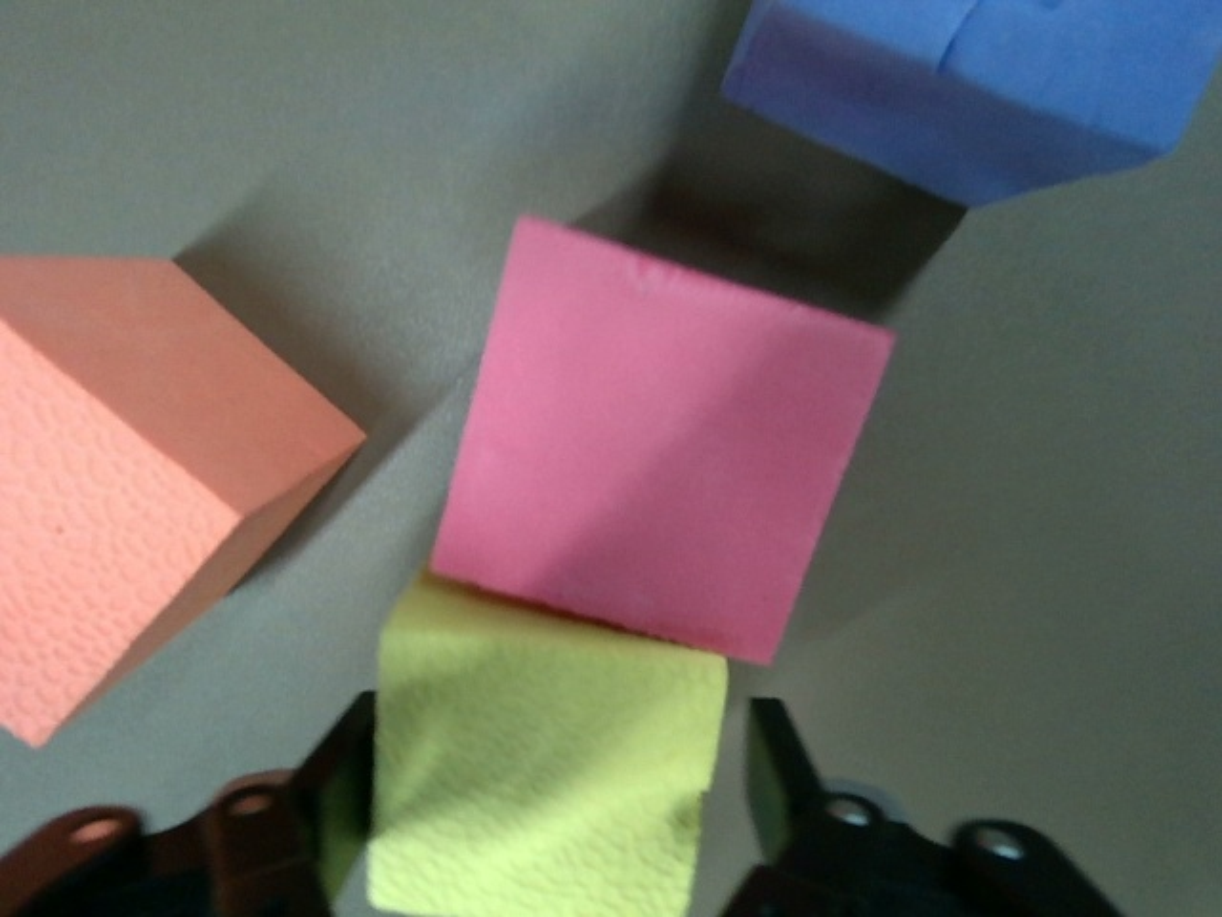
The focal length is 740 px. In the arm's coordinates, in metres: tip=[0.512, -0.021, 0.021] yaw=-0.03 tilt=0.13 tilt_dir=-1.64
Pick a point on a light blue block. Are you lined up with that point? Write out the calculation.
Light blue block: at (982, 100)
Where the gripper would land: (570, 746)
Gap right in the picture ≈ 0.066 m
Gap up in the picture ≈ 0.125 m
Picture right, in the arm's axes = (cos(yaw), sin(yaw)) = (cos(-0.03), sin(-0.03)) = (1.000, -0.030)
Picture up, in the arm's axes = (-sin(yaw), cos(yaw)) = (0.030, 1.000)
Move = gap right * picture right + gap up * picture up = 0.066 * (1.000, -0.030) + 0.125 * (0.030, 1.000) = (0.070, 0.123) m
New position = tip + move = (0.512, -0.021) + (0.070, 0.123) = (0.582, 0.102) m
Distance to move = sqrt(0.070^2 + 0.123^2) = 0.142 m
Lined up (within 0.02 m)? 0.142 >= 0.02, so no
